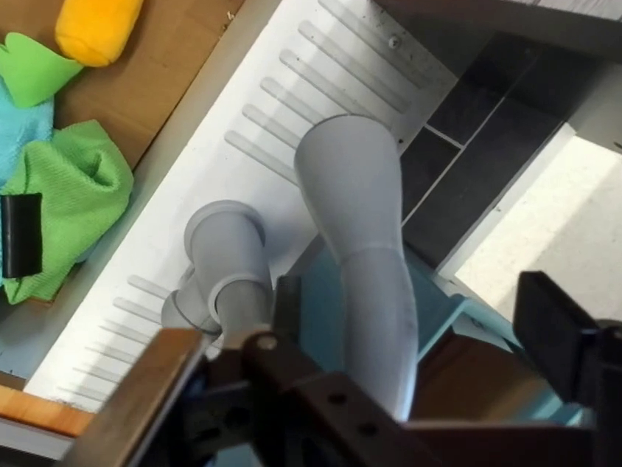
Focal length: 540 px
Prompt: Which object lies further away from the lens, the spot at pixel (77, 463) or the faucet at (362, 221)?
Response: the faucet at (362, 221)

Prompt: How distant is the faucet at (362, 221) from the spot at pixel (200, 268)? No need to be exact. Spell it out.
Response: seventeen centimetres

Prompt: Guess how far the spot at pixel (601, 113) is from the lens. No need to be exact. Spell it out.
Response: twenty-one centimetres

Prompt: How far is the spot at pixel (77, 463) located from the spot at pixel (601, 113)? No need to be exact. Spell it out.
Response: twenty-one centimetres

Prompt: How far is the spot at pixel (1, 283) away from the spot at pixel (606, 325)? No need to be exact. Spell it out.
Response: thirty-three centimetres

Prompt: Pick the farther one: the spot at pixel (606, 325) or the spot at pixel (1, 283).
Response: the spot at pixel (1, 283)

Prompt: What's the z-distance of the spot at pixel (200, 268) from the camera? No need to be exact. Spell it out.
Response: thirty-one centimetres

